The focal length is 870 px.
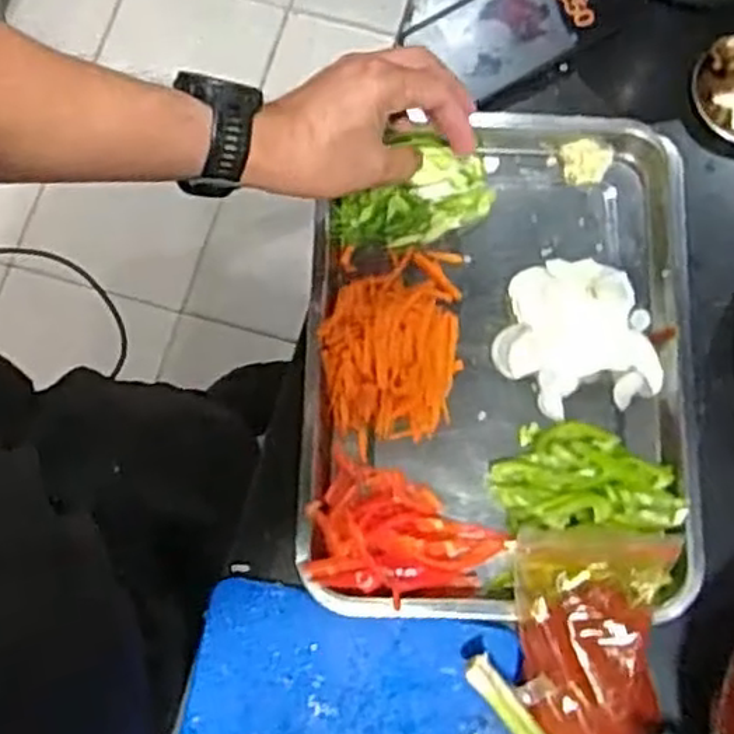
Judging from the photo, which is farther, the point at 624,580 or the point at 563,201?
the point at 563,201

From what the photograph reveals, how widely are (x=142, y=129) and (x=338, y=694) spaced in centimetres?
35.2

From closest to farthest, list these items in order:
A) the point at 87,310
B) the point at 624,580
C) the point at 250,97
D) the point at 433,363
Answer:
1. the point at 250,97
2. the point at 624,580
3. the point at 433,363
4. the point at 87,310

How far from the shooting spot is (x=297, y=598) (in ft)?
1.831

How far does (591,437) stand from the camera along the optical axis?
22.43 inches

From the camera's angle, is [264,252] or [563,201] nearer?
[563,201]

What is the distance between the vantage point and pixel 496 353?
0.597m

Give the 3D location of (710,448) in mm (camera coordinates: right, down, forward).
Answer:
(237, 56, 600)

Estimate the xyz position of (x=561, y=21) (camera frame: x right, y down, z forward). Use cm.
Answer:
(14.6, -26.0, 64.9)

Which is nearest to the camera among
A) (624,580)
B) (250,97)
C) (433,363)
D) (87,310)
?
(250,97)

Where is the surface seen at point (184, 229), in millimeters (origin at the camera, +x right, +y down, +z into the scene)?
(-308, -234, 1478)

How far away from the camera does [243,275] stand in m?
1.458

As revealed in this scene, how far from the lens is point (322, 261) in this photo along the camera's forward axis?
0.609 metres

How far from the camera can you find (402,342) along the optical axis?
57.0 centimetres

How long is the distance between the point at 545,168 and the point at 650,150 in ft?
0.246

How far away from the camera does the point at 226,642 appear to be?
0.553 meters

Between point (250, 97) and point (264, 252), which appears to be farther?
point (264, 252)

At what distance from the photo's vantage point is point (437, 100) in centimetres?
50.9

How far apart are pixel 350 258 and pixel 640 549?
0.271 m

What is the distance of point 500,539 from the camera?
0.562m

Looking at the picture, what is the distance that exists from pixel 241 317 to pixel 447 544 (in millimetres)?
930

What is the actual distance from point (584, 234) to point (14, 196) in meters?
1.125

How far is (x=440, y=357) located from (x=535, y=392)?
0.074m
